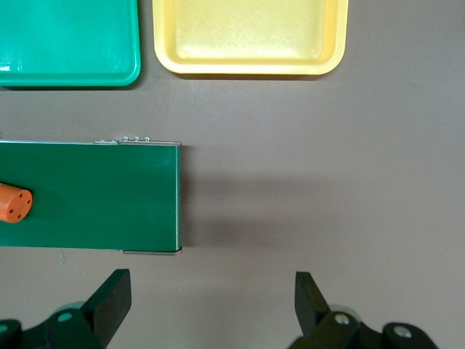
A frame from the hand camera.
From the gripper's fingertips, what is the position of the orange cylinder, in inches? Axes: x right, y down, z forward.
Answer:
(-10.6, -1.2, 7.5)
